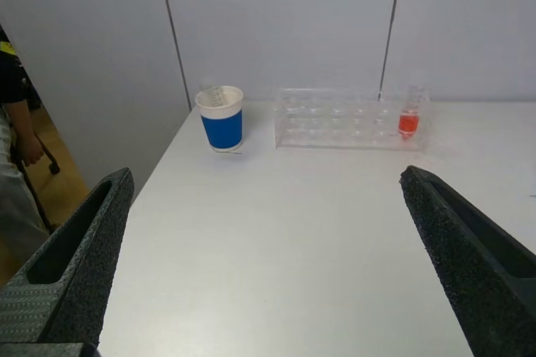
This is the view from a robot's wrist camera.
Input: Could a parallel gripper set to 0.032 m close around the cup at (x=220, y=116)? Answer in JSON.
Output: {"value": false}
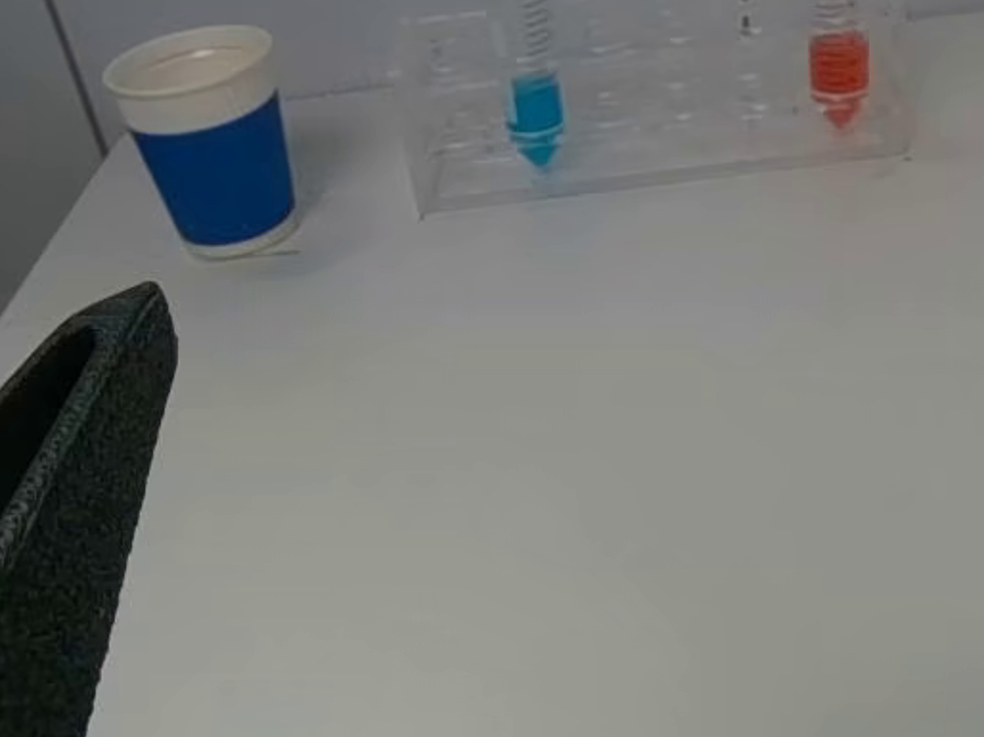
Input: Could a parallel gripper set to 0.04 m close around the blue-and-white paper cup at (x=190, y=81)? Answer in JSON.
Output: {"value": false}
